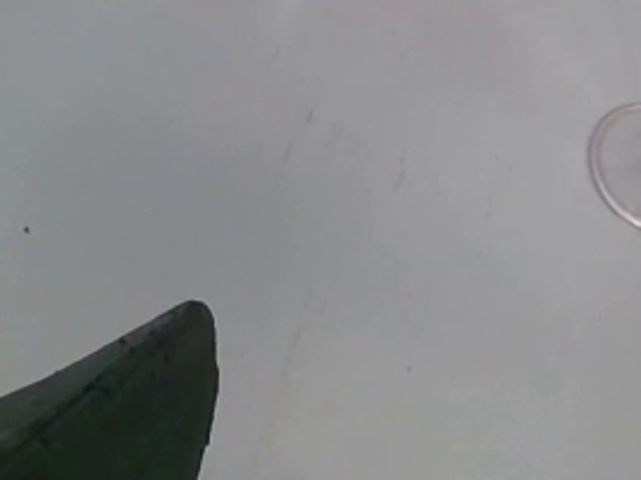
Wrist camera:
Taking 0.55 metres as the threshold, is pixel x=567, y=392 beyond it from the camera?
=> No.
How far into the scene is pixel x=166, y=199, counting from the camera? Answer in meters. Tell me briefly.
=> Somewhere near 0.378 metres.
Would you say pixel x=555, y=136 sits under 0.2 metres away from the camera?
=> No.
